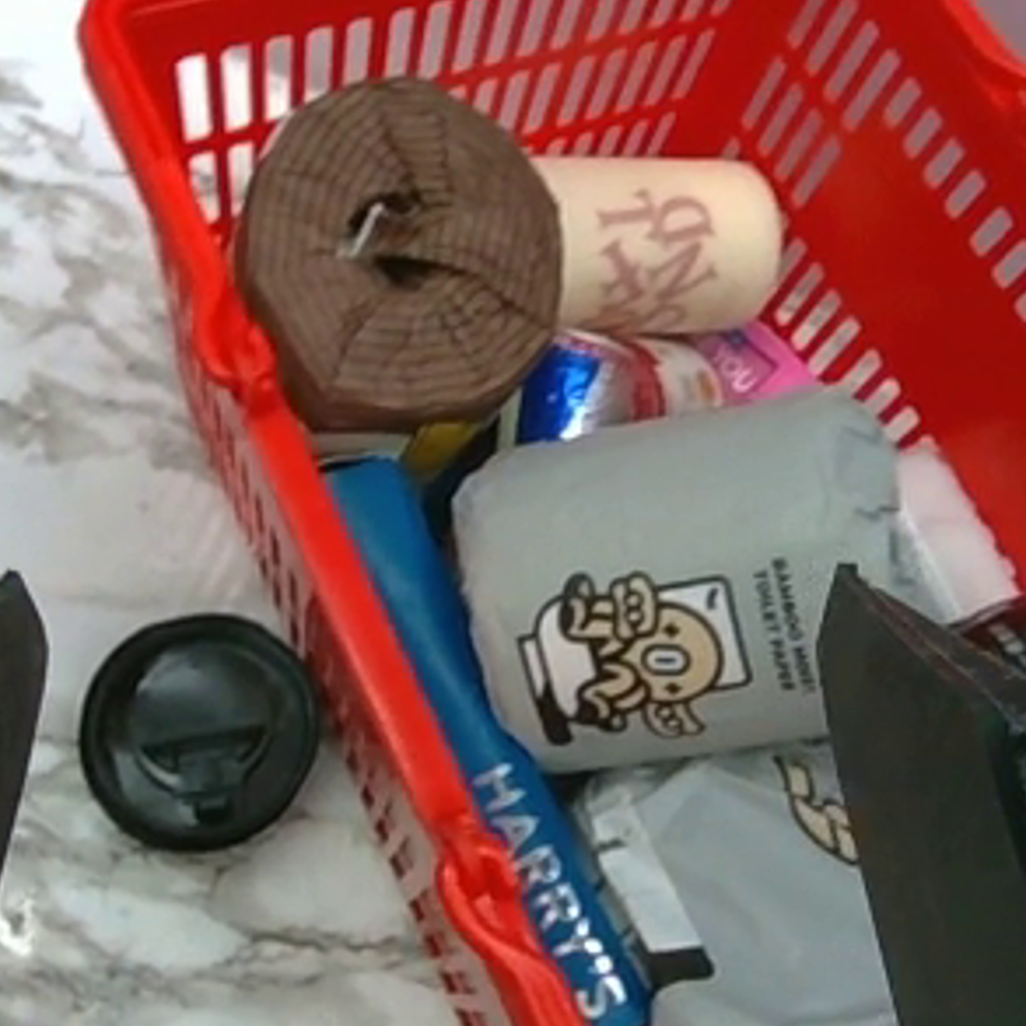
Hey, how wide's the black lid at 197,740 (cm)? ~9.2 cm.
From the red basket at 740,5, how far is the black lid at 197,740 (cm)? ~38.1 cm.
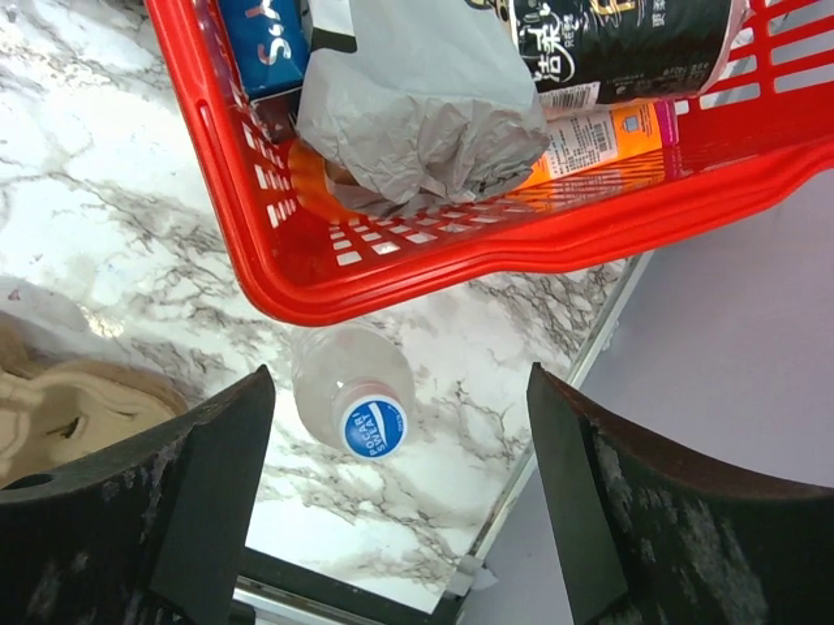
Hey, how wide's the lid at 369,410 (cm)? ~2.8 cm.
